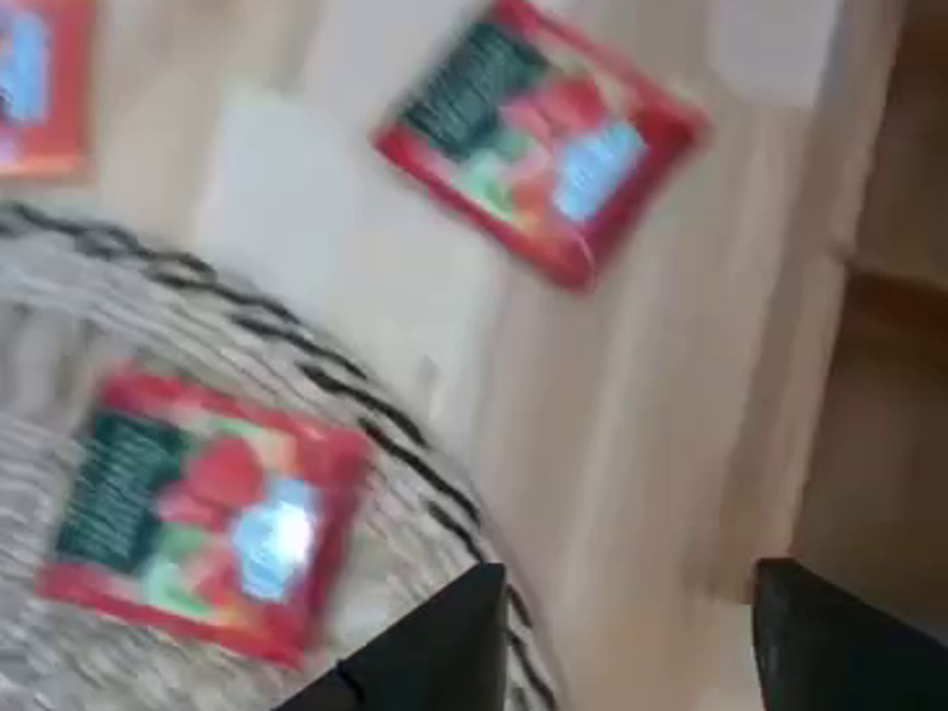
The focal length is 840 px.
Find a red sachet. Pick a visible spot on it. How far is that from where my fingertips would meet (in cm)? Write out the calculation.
Where the fingertips would meet: at (636, 603), depth ≈ 11.0 cm
Red sachet: at (538, 136), depth ≈ 24.3 cm
Forward = object depth − fingertip depth = 24.3 − 11.0 = 13.3 cm
Right of the fingertips ≈ -1.6 cm
Down from the fingertips ≈ -11.2 cm
Straight-line distance = √(forward² + right² + down²) = √(13.3² + (-1.6)² + (-11.2)²) = 17.5 cm
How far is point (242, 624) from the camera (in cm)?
22.1
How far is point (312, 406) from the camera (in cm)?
23.3
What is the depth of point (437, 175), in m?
0.243
